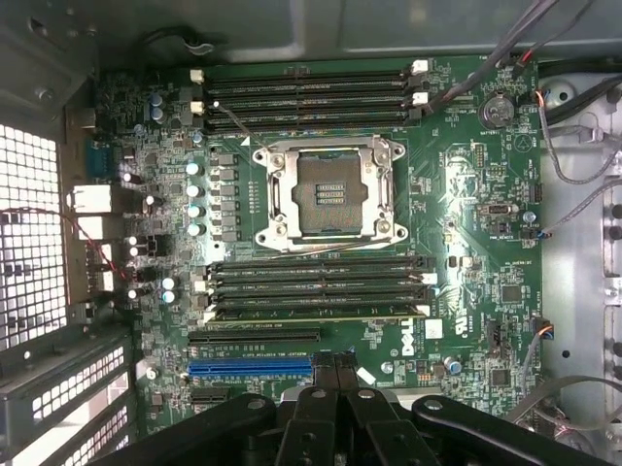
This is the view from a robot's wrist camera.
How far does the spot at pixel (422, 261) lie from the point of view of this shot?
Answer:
around 25.8 cm
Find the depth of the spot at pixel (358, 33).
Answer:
around 23.2 cm
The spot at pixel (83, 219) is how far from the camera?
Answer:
around 24.1 cm
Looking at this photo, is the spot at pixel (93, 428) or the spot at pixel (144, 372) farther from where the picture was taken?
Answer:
the spot at pixel (144, 372)
